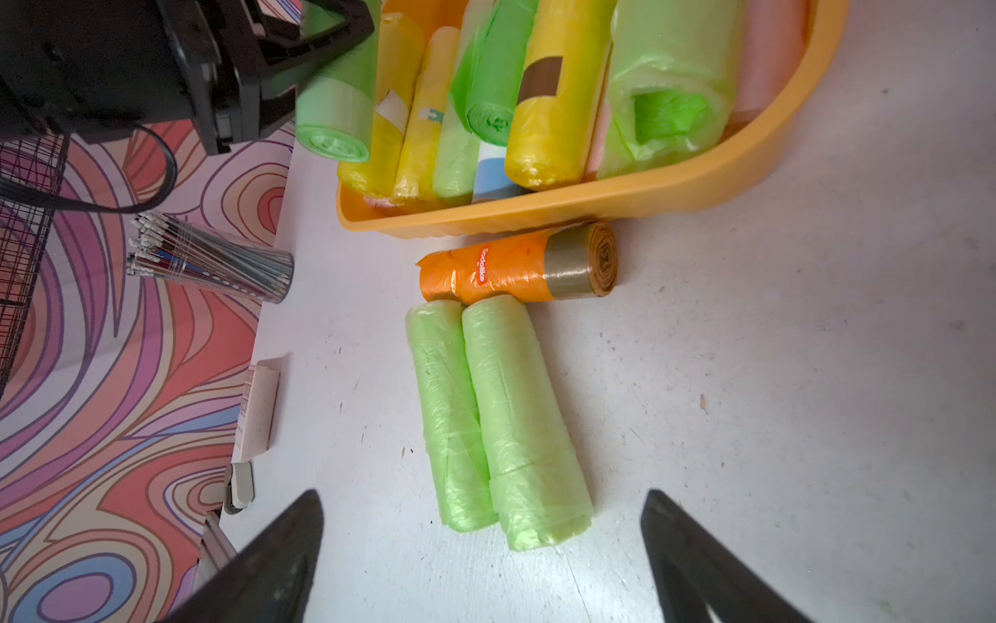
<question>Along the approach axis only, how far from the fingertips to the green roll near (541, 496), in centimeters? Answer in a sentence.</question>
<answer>Along the tool axis, the green roll near (541, 496) sits beyond the tool tip by 6.4 centimeters.</answer>
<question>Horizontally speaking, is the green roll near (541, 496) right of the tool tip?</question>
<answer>yes</answer>
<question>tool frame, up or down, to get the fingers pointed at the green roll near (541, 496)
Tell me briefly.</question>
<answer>Move down.</answer>
